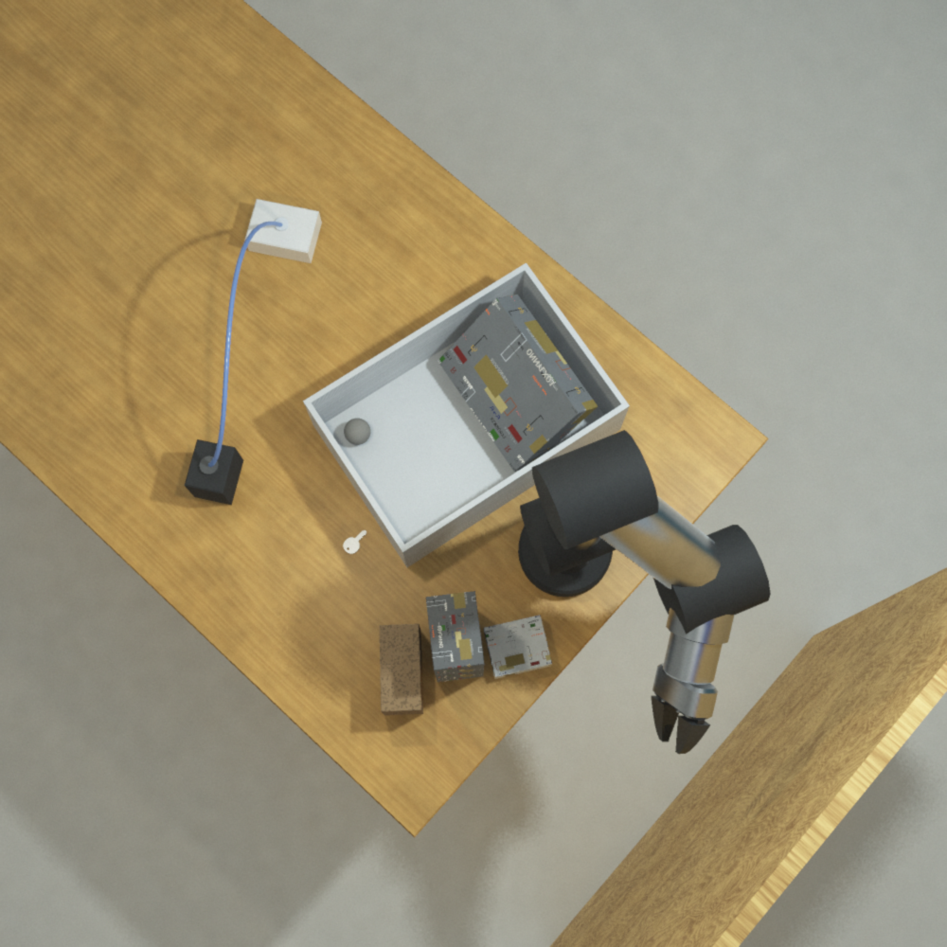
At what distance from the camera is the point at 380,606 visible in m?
1.91

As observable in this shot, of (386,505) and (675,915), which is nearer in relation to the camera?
(675,915)

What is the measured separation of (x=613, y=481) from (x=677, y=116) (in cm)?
169.1

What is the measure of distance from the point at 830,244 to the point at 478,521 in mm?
1304

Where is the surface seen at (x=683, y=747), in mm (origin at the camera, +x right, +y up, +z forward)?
(260, -340, 1635)

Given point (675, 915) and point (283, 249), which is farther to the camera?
point (283, 249)

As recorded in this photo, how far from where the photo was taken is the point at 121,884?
8.234ft

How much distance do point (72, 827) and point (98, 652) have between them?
0.34 m

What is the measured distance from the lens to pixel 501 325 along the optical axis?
1.87 metres

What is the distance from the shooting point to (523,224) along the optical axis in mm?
2846

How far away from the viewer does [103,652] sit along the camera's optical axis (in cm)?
261.8

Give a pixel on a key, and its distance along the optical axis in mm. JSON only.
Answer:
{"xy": [353, 543], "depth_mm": 1926}

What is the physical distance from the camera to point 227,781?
8.388 feet

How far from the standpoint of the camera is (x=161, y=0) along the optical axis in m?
2.15

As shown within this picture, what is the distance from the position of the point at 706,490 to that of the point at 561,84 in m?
1.33

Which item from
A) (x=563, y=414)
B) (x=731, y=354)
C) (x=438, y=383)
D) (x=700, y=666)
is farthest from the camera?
(x=731, y=354)

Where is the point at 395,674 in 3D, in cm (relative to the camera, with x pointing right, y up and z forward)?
(-10.7, -27.6, 180.8)

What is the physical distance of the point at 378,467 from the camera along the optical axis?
1955mm
